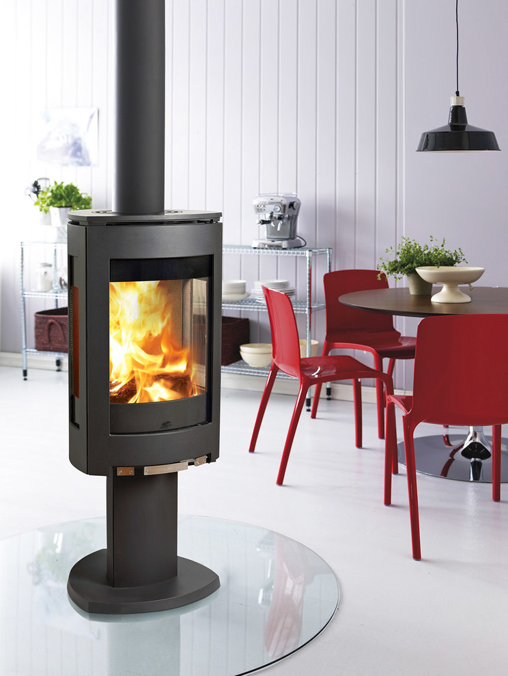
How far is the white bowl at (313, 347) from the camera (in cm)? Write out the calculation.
Edges: (299, 346), (318, 346)
True size ~ 11.5 cm
Size in pixels = 318 - 299 = 19 px
Focal length ~ 820 px
Depth = focal length * true size / size in pixels = 820 * 11.5 / 19 = 496.3 cm
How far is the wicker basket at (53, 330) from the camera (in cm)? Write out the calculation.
Edges: (51, 309), (51, 351)
True size ~ 29.3 cm
Size in pixels = 351 - 309 = 42 px
Depth = focal length * true size / size in pixels = 820 * 29.3 / 42 = 572.0 cm
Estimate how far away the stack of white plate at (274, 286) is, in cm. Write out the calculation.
Edges: (250, 294), (295, 288)
True size ~ 27.3 cm
Size in pixels = sqrt((295 - 250)**2 + (294 - 288)**2) = 45 px
Depth = focal length * true size / size in pixels = 820 * 27.3 / 45 = 497.5 cm
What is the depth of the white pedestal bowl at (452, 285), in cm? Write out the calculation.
Edges: (415, 270), (484, 270)
True size ~ 29.3 cm
Size in pixels = 484 - 415 = 69 px
Depth = focal length * true size / size in pixels = 820 * 29.3 / 69 = 348.2 cm
